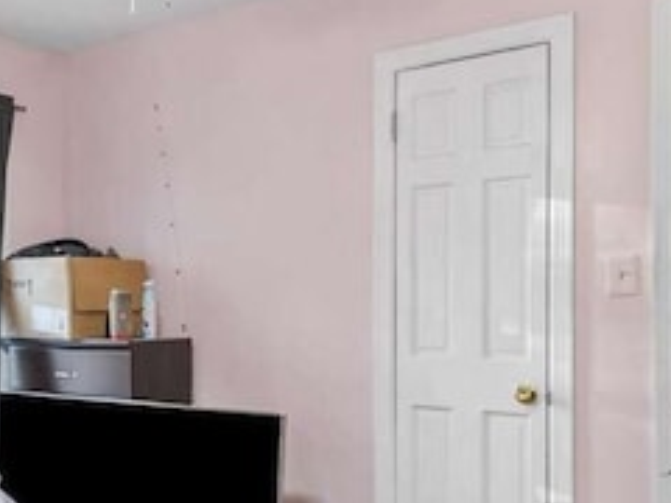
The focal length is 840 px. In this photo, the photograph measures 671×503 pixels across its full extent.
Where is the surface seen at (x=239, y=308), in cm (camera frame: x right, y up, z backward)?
(-41, -24, -348)

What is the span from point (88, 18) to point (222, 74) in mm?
632

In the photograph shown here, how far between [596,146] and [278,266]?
120 cm

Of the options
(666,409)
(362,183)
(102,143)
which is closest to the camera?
(666,409)

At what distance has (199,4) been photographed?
3.51m

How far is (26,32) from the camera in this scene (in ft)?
12.0

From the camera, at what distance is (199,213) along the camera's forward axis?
3594mm

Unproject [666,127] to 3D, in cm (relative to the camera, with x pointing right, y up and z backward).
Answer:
(95, 36, -283)

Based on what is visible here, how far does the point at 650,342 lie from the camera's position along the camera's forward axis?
110 inches

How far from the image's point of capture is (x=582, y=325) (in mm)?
2901

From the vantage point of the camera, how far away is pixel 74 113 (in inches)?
156

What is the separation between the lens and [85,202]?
3897mm

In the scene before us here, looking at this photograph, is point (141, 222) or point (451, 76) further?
point (141, 222)

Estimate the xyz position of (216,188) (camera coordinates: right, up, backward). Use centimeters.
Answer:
(-52, 26, -356)

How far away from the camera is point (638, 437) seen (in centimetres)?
280

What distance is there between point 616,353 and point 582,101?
0.80 m

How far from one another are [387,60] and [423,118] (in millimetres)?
264

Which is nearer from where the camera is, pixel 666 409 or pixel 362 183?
pixel 666 409

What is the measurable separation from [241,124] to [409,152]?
0.74 metres

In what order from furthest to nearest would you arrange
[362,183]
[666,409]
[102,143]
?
1. [102,143]
2. [362,183]
3. [666,409]

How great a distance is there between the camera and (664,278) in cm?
279

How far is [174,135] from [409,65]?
1068mm
